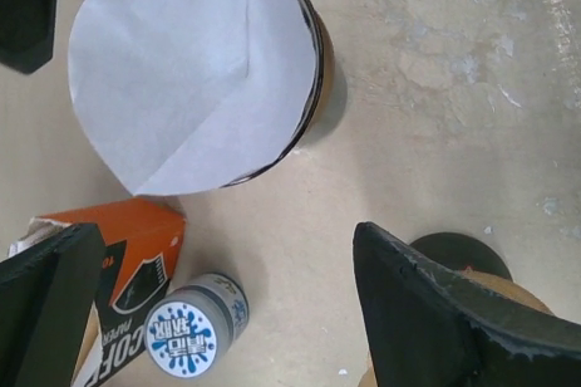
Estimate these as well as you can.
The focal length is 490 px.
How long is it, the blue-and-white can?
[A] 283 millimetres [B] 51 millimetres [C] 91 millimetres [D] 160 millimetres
[C]
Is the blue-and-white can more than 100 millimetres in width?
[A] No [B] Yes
[A]
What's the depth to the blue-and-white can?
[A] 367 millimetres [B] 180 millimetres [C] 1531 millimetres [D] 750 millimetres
[A]
